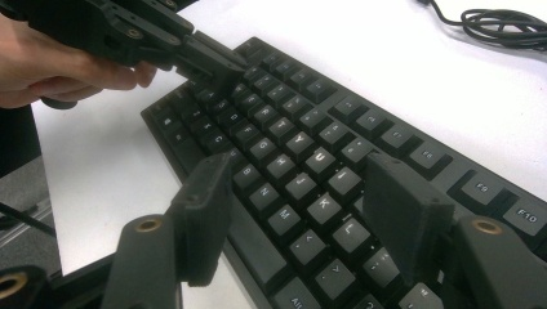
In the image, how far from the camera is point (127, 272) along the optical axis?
5.2cm

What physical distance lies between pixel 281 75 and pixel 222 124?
0.198 feet

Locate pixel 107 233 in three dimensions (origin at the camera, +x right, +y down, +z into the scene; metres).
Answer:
(-0.115, 0.055, 0.193)

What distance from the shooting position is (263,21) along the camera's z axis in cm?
31.9

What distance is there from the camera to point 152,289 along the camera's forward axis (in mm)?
49

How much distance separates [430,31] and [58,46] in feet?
0.902

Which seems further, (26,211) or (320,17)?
(26,211)

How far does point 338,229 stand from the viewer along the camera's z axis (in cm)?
13.6

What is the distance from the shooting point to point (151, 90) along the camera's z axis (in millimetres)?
285

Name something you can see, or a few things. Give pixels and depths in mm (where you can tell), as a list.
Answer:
- keys (290,148): 172 mm
- coiled cable (503,22)

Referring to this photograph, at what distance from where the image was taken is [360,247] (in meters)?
0.129

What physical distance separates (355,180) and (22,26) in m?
0.203

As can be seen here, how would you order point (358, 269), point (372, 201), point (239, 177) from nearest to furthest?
point (372, 201) → point (358, 269) → point (239, 177)

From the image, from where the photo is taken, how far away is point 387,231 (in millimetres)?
84

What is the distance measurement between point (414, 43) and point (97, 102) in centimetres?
31.6

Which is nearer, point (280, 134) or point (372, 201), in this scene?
point (372, 201)

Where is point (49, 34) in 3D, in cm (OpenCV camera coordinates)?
(-12.0, -6.5, 14.9)

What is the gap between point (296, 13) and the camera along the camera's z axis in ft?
1.028
